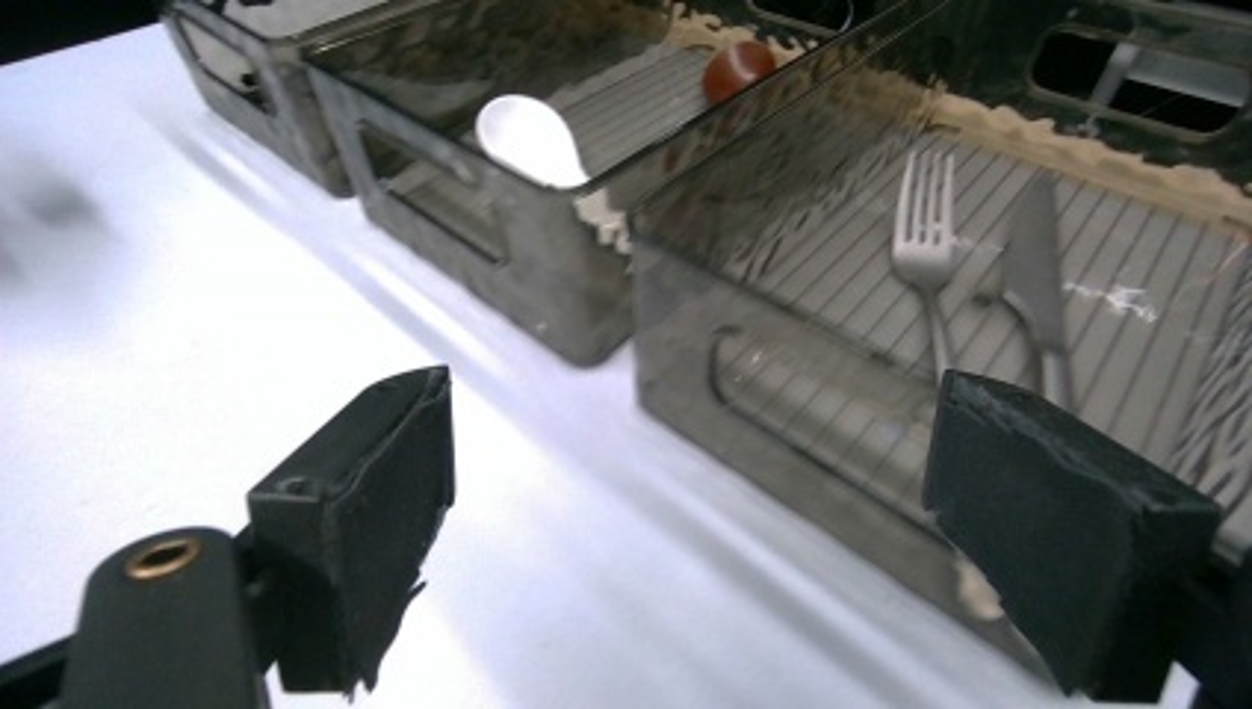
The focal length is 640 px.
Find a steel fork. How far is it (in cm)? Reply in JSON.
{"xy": [922, 243], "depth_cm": 27.1}
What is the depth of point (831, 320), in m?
0.25
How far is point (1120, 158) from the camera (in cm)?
29.3
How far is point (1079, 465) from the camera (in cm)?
6.9
